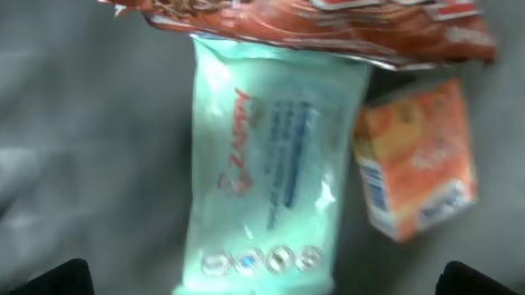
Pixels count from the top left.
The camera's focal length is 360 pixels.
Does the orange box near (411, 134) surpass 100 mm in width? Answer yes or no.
no
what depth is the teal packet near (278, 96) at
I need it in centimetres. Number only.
15.7
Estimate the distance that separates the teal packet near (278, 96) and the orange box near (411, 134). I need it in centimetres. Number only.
6.7
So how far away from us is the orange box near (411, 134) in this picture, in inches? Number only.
6.7
